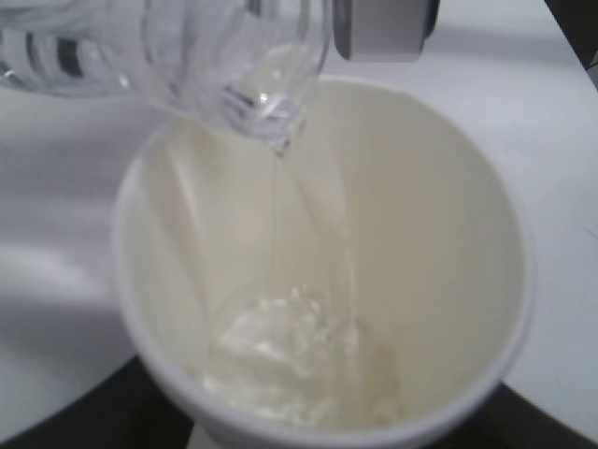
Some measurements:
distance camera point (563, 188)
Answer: In camera coordinates, point (563, 188) has a depth of 24.5 cm.
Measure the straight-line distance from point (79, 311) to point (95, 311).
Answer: distance from point (79, 311) to point (95, 311) is roughly 0.6 cm
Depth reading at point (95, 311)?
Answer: The distance from the camera to point (95, 311) is 18.4 cm.
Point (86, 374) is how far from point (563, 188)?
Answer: The Euclidean distance from point (563, 188) to point (86, 374) measures 24.1 cm.
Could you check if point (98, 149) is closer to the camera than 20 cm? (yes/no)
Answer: no
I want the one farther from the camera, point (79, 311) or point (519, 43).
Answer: Looking at point (79, 311) and point (519, 43), the one further back is point (519, 43).
